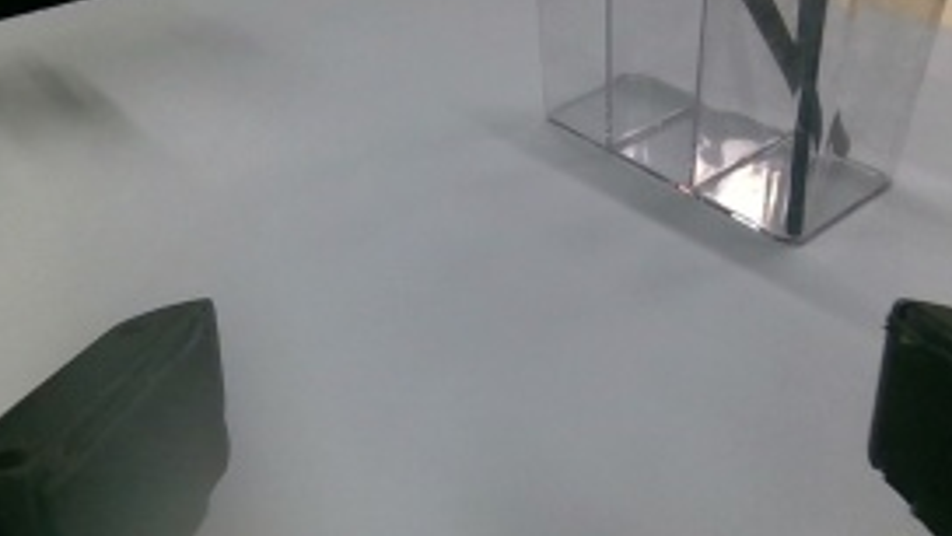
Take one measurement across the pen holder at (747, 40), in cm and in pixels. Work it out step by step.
Actual size ≈ 13.3 cm
Opposite edges: (540, 56), (929, 56)
Apparent size = 929 − 540 = 389 px
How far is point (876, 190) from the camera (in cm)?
25.3
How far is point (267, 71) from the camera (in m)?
0.390
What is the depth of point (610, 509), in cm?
17.5
